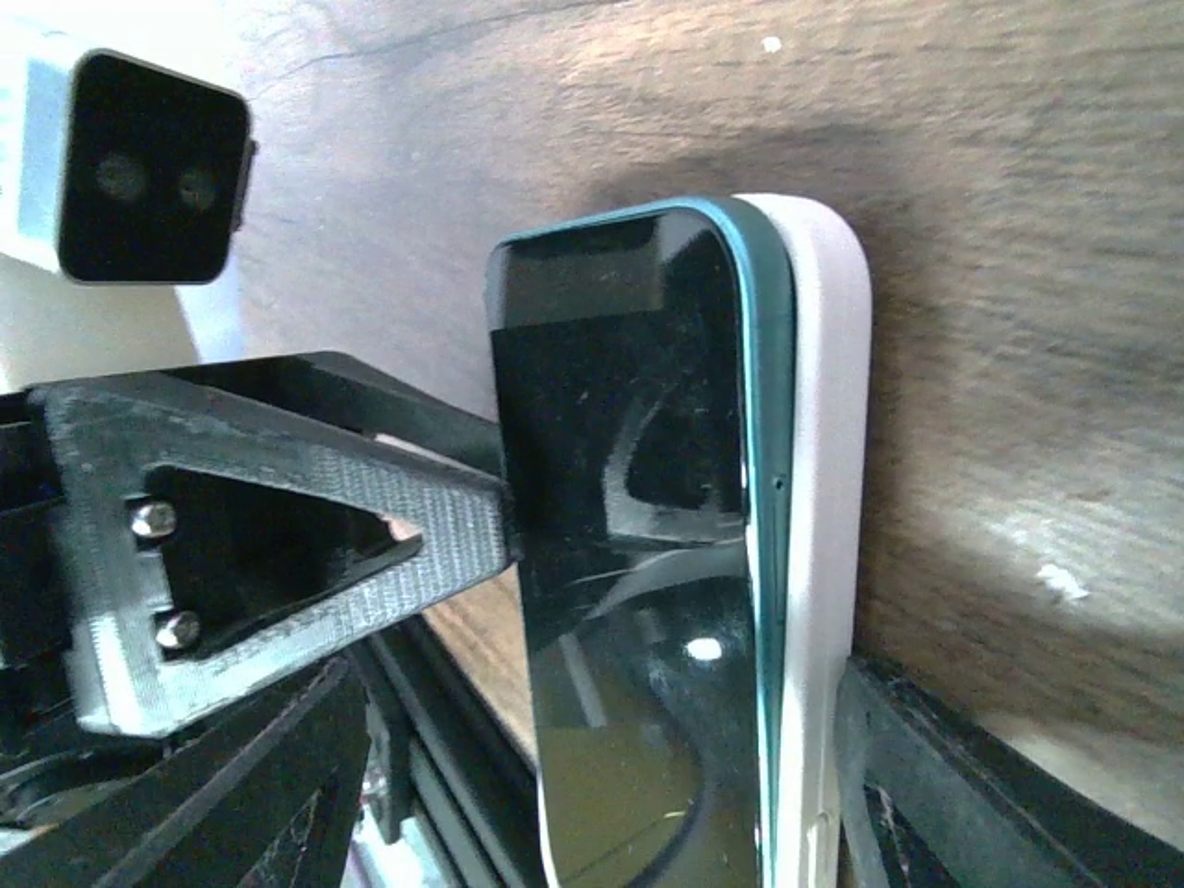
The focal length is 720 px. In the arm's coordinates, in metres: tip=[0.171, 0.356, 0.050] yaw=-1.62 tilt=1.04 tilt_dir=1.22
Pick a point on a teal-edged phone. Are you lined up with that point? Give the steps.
Teal-edged phone: at (642, 322)
Spot straight below the gripper: (687, 676)
Offset right in the picture ≈ -0.006 m
Offset up in the picture ≈ 0.050 m
Picture right, in the arm's axes = (cos(yaw), sin(yaw)) = (cos(-1.62), sin(-1.62)) = (-0.049, -0.999)
Picture up, in the arm's axes = (-sin(yaw), cos(yaw)) = (0.999, -0.049)
Move = offset right × picture right + offset up × picture up = -0.006 × (-0.049, -0.999) + 0.050 × (0.999, -0.049) = (0.050, 0.004) m
Goal = tip + move = (0.171, 0.356) + (0.050, 0.004) = (0.221, 0.360) m
Distance to move = √(0.050² + 0.004²) = 0.050 m
Lined up (within 0.02 m)? 0.050 ≥ 0.02, so no
